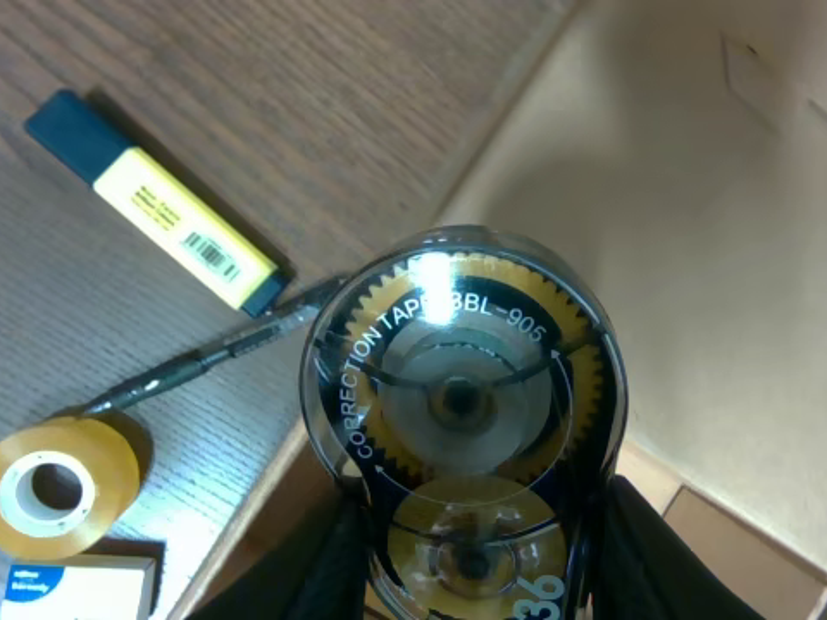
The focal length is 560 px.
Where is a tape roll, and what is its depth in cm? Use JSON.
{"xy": [43, 533], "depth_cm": 22.5}
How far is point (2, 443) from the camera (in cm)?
22.1
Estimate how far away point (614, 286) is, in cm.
17.5
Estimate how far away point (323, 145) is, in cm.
25.3
